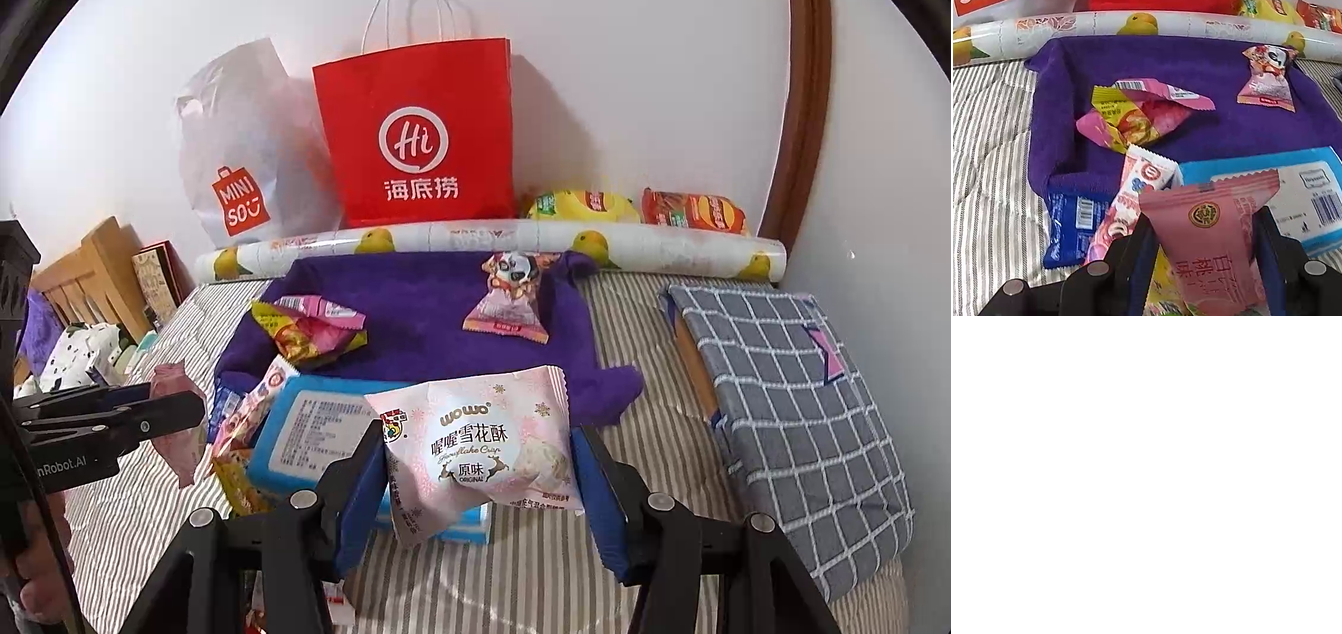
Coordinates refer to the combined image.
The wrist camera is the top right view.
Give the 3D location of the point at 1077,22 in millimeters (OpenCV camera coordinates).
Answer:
(-92, -161, 320)

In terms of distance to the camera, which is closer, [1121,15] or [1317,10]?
[1121,15]

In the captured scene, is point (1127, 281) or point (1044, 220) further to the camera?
point (1044, 220)

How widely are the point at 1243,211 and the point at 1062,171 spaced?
0.156 metres

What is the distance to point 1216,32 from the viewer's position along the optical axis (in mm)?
359

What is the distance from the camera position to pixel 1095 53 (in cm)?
34.0

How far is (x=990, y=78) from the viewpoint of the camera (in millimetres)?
327

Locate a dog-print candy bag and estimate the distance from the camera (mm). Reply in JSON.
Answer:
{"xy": [1267, 82], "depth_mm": 321}

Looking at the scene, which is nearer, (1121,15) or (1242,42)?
(1121,15)

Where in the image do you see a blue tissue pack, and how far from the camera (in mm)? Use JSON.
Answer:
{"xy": [1309, 199], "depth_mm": 196}

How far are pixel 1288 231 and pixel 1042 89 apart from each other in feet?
0.806

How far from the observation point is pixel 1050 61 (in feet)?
0.930

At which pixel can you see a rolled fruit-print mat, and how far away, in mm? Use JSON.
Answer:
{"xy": [1135, 30], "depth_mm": 338}

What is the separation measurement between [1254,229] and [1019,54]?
34.9cm

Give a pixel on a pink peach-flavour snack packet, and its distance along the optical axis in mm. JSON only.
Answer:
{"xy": [1215, 246], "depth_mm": 106}

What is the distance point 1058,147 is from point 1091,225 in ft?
0.234

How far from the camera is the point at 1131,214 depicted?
199 mm

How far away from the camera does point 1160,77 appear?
1.148 feet

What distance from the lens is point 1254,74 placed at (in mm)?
335

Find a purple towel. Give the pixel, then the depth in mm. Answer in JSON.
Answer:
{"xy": [1191, 77], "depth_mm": 357}

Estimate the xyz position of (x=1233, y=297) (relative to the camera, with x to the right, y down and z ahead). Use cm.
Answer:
(3.5, 6.3, 11.3)

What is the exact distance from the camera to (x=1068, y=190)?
210 mm
